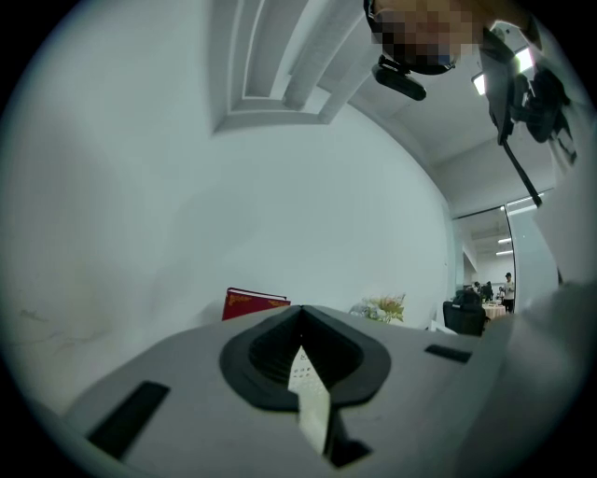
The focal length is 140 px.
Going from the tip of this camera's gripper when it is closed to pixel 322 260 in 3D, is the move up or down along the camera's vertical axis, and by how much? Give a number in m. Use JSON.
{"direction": "down", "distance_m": 0.041}

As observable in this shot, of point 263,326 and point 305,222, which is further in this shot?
point 305,222

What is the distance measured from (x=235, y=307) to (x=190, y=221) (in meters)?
0.31

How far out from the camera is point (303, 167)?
0.59 metres

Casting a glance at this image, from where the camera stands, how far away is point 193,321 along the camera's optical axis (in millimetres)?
345

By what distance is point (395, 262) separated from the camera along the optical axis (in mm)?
739

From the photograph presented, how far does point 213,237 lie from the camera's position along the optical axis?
0.42m

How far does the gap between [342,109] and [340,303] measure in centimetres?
131.2

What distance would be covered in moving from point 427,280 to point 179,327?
157.3 centimetres

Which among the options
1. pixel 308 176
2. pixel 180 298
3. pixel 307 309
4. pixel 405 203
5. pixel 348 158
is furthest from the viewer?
pixel 405 203

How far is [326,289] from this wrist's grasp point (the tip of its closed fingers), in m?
0.47

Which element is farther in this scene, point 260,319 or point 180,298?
point 180,298

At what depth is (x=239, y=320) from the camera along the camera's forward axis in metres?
0.08

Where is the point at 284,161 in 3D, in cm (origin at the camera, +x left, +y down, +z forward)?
(6.4, -32.3, 55.8)

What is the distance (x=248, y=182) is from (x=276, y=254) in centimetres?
28.7

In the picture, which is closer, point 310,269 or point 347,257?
point 310,269

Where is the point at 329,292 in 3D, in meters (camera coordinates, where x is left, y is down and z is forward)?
(-0.125, 0.226, 0.543)

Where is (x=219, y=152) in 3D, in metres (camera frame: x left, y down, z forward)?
(0.312, -0.333, 0.460)

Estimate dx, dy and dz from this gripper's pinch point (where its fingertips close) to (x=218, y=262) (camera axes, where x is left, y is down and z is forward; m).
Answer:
(0.265, 0.028, 0.300)

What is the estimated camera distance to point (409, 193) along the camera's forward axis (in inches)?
37.75

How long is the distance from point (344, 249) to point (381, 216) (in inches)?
14.04

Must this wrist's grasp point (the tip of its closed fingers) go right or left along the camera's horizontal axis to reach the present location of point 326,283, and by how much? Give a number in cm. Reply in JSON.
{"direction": "right", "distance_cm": 10.0}

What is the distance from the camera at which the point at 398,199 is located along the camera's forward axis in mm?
864

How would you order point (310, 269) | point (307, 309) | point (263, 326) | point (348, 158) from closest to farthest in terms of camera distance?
point (263, 326), point (307, 309), point (310, 269), point (348, 158)

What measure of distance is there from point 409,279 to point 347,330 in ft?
3.38

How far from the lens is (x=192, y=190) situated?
407 millimetres

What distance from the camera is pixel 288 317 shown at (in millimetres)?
90
